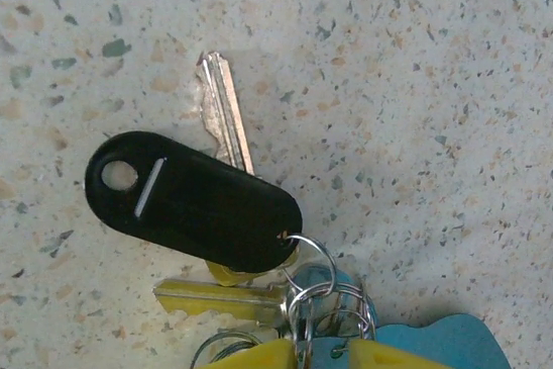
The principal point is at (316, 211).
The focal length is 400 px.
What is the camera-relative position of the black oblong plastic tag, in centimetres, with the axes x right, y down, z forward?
(-2.6, -0.2, 8.3)
